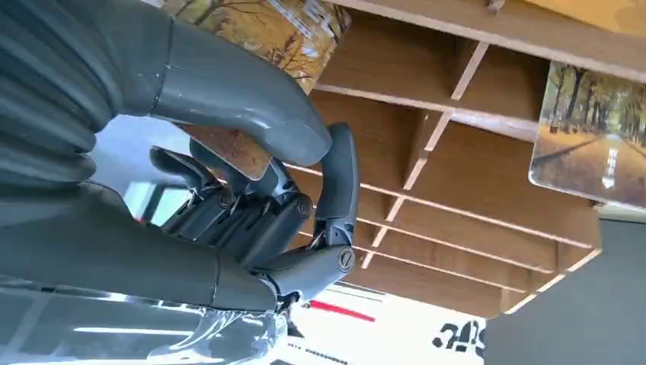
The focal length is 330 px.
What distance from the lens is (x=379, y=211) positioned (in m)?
0.195

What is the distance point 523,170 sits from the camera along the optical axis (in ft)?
0.590

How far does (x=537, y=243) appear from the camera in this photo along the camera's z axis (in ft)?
0.626

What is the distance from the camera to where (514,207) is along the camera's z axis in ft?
0.561

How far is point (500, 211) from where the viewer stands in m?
0.170

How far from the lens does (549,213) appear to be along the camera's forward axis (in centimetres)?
17.0
